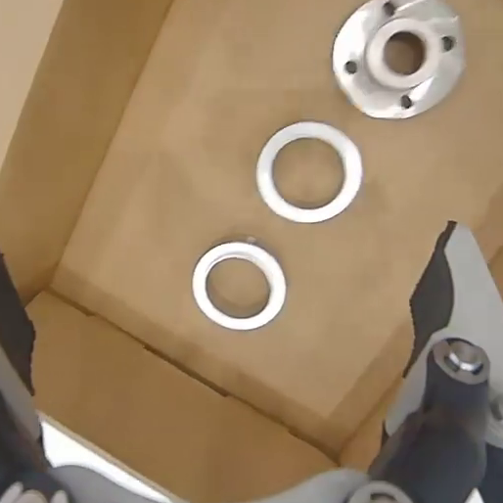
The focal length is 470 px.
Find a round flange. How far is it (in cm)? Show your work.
Location: (384, 92)
Opposite edges: (332, 54), (464, 54)
Size in the image = 464 - 332 = 132 px
True size ≈ 5.7 cm
Depth = focal length × true size / size in the image = 470 × 5.7 / 132 = 20.3 cm
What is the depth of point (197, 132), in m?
0.248
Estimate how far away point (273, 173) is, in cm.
24.1
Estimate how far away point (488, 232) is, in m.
0.224
